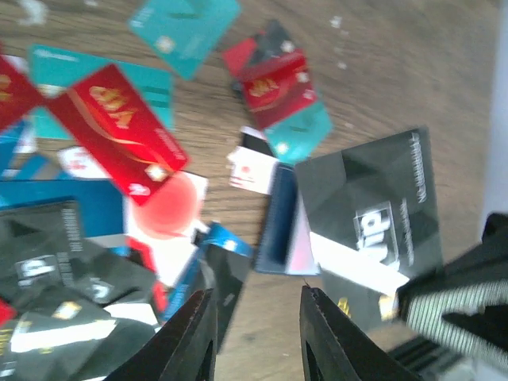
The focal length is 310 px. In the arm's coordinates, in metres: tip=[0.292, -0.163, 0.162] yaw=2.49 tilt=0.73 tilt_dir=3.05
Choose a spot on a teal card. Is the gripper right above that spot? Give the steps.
Teal card: pixel (57, 69)
Where the gripper would land: (127, 232)
Offset right in the picture ~ -0.038 m
Offset up in the picture ~ 0.104 m
Picture right, in the arm's axes = (cos(yaw), sin(yaw)) = (cos(2.49), sin(2.49)) = (-0.795, 0.606)
Picture up, in the arm's axes = (-sin(yaw), cos(yaw)) = (-0.606, -0.795)
Move = offset right * picture right + offset up * picture up = -0.038 * (-0.795, 0.606) + 0.104 * (-0.606, -0.795) = (-0.033, -0.106) m
Goal = tip + move = (0.292, -0.163) + (-0.033, -0.106) = (0.259, -0.269) m
Distance to move = sqrt((-0.033)**2 + (-0.106)**2) = 0.111 m
Lined up (within 0.02 m)? 0.111 >= 0.02, so no
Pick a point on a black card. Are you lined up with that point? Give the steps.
Black card: pixel (369, 194)
Where the gripper would land: (127, 232)
Offset right in the picture ~ 0.054 m
Offset up in the picture ~ 0.032 m
Picture right, in the arm's axes = (cos(yaw), sin(yaw)) = (cos(2.49), sin(2.49)) = (-0.795, 0.606)
Picture up, in the arm's axes = (-sin(yaw), cos(yaw)) = (-0.606, -0.795)
Move = offset right * picture right + offset up * picture up = 0.054 * (-0.795, 0.606) + 0.032 * (-0.606, -0.795) = (-0.062, 0.007) m
Goal = tip + move = (0.292, -0.163) + (-0.062, 0.007) = (0.230, -0.156) m
Distance to move = sqrt((-0.062)**2 + 0.007**2) = 0.062 m
Lined up (within 0.02 m)? 0.062 >= 0.02, so no
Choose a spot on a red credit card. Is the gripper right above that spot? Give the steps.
Red credit card: pixel (101, 110)
Where the gripper would land: (127, 232)
Offset right in the picture ~ -0.015 m
Offset up in the picture ~ 0.082 m
Picture right, in the arm's axes = (cos(yaw), sin(yaw)) = (cos(2.49), sin(2.49)) = (-0.795, 0.606)
Picture up, in the arm's axes = (-sin(yaw), cos(yaw)) = (-0.606, -0.795)
Move = offset right * picture right + offset up * picture up = -0.015 * (-0.795, 0.606) + 0.082 * (-0.606, -0.795) = (-0.038, -0.074) m
Goal = tip + move = (0.292, -0.163) + (-0.038, -0.074) = (0.254, -0.237) m
Distance to move = sqrt((-0.038)**2 + (-0.074)**2) = 0.083 m
Lined up (within 0.02 m)? 0.083 >= 0.02, so no
